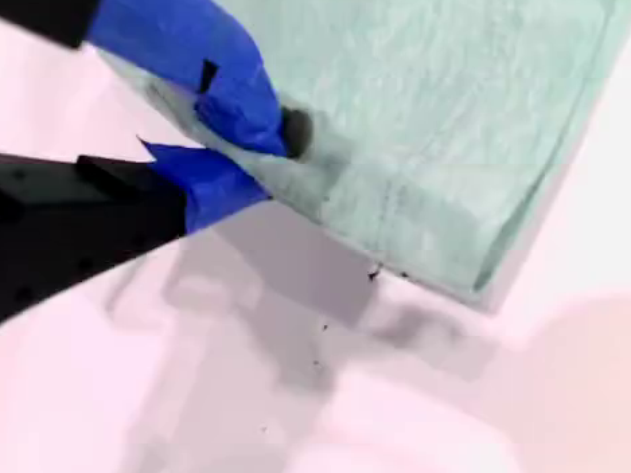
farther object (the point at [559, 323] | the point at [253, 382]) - The point at [253, 382]
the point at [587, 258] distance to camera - 3.9 in
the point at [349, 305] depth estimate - 5.0 in
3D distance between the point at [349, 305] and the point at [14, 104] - 5.9 in
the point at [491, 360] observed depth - 4.3 in
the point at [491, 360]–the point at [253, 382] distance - 2.3 in
